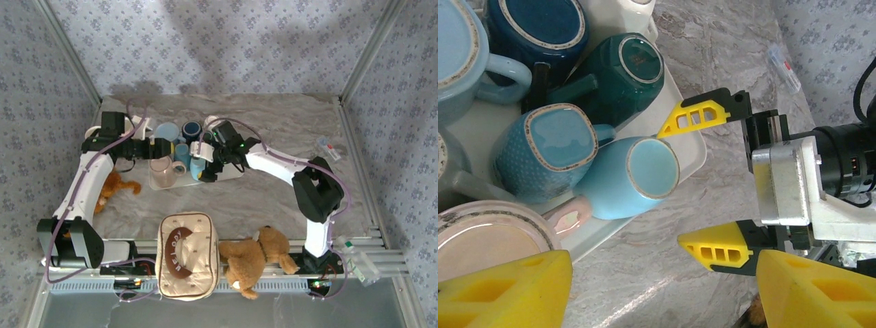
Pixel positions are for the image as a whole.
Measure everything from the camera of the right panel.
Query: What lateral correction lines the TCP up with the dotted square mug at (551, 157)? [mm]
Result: Left 80 mm.
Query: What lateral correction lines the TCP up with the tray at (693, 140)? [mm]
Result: Right 46 mm.
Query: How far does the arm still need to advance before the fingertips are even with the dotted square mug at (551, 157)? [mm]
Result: 103 mm.
